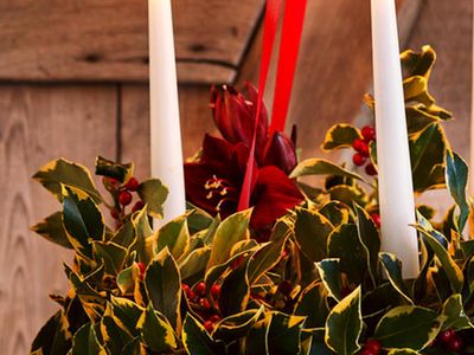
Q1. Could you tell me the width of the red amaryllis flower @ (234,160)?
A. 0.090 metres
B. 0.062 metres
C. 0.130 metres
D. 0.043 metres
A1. A

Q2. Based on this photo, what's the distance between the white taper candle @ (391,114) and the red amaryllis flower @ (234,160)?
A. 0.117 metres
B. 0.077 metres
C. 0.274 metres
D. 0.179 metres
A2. D

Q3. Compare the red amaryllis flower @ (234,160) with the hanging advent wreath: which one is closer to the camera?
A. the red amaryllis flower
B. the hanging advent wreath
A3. B

